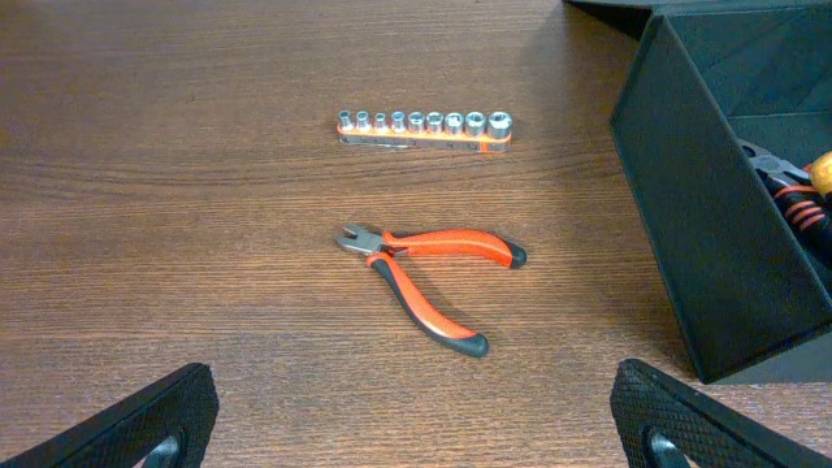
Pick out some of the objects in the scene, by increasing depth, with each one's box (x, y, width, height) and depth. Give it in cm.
- black toolbox: [573, 0, 259, 384], 17.4 cm
- black and red tool: [740, 140, 92, 128], 24.2 cm
- red diagonal cutting pliers: [338, 224, 188, 134], 24.6 cm
- socket set on rail: [338, 110, 174, 42], 28.3 cm

